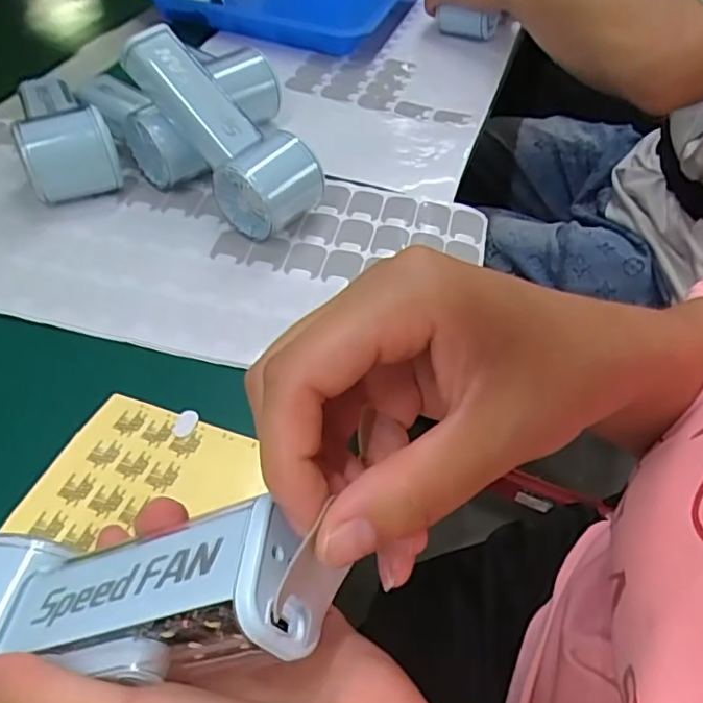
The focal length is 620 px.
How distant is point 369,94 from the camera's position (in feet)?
1.988

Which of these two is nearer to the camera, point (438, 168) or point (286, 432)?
point (286, 432)

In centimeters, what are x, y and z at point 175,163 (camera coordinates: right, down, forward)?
(-12.5, -13.4, 44.4)

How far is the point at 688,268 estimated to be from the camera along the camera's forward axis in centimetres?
64.6

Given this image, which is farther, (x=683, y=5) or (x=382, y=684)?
(x=683, y=5)

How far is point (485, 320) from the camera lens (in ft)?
0.528

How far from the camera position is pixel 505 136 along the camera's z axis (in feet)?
2.886

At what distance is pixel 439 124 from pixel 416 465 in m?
0.472

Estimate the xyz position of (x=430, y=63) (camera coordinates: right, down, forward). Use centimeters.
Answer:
(8.4, -30.5, 65.3)

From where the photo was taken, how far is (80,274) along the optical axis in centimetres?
41.0

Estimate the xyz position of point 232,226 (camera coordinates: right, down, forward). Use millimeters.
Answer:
(-85, -89, 446)

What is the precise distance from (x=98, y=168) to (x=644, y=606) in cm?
41.7

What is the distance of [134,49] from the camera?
413 mm

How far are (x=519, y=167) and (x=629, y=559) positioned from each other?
75.4cm

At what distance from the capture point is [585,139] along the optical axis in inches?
33.06

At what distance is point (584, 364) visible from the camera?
0.552ft

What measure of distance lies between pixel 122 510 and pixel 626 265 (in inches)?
22.87

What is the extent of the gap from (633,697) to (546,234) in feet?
1.956

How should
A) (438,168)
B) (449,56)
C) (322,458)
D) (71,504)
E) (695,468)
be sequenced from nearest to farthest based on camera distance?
1. (322,458)
2. (695,468)
3. (71,504)
4. (438,168)
5. (449,56)

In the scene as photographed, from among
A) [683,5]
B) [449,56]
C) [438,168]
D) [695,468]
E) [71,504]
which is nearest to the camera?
[695,468]

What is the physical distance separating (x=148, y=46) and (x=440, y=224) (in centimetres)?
23.4

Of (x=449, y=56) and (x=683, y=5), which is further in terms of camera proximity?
(x=449, y=56)

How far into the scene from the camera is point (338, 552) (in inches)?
5.81
